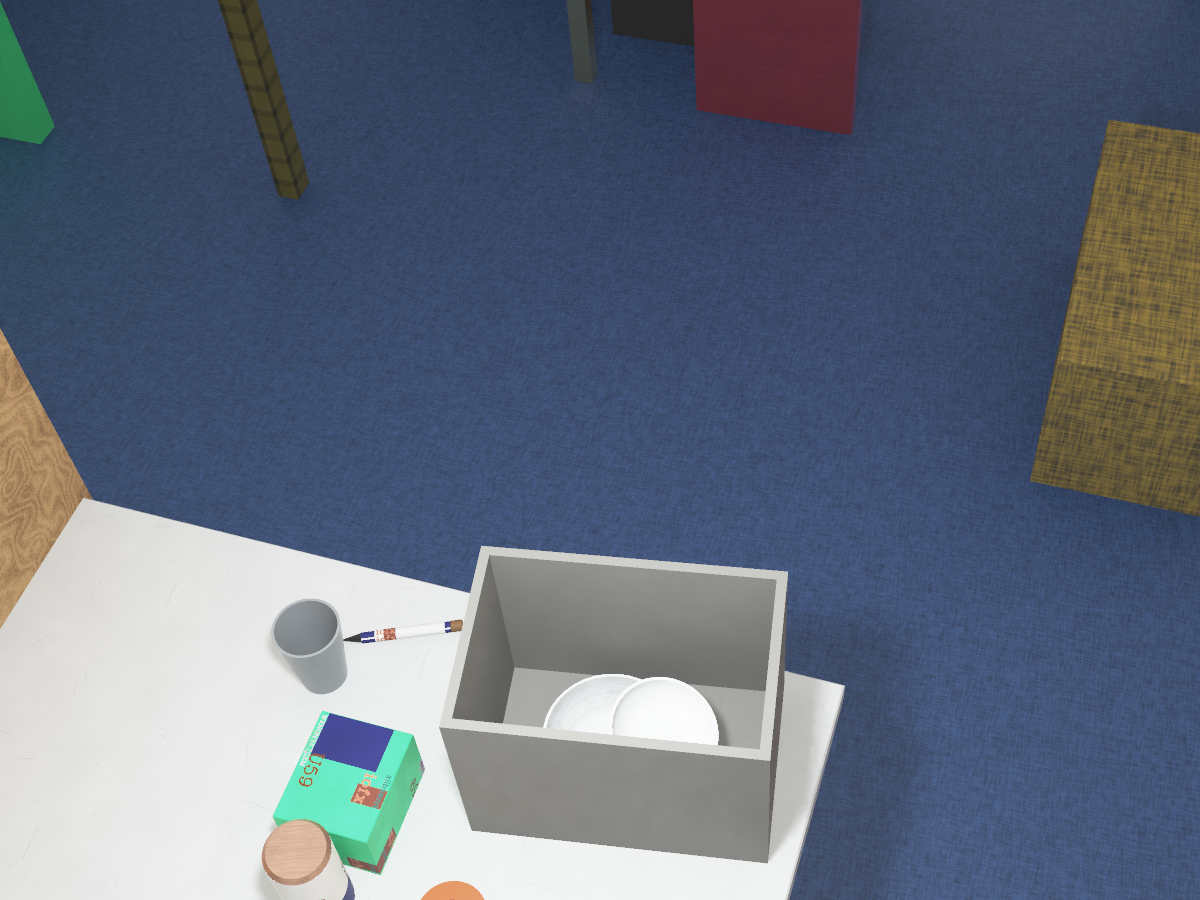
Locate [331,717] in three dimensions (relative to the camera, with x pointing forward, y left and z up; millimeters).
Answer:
(1648, 273, -272)

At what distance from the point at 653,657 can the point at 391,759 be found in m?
0.29

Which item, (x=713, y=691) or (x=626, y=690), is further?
(x=713, y=691)

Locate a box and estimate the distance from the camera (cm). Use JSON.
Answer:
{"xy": [354, 787], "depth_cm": 159.8}

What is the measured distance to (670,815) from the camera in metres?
1.55

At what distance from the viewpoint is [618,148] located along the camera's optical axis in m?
3.18

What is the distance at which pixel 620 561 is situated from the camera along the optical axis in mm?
1568

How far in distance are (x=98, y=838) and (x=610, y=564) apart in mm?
609

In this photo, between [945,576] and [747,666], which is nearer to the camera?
[747,666]

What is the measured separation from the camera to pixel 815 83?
3078 mm

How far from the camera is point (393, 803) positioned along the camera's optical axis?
1.61 metres

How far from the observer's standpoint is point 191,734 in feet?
5.70

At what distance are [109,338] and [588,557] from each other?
1.68 m

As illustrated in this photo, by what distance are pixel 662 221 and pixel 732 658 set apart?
4.982 ft

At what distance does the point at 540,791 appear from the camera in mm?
1547

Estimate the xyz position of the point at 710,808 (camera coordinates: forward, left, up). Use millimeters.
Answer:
(1522, -104, -336)

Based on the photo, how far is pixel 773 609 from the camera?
5.201 feet

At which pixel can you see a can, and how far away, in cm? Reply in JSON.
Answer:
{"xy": [305, 863], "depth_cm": 150.5}

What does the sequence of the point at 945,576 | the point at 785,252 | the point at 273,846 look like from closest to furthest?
the point at 273,846
the point at 945,576
the point at 785,252
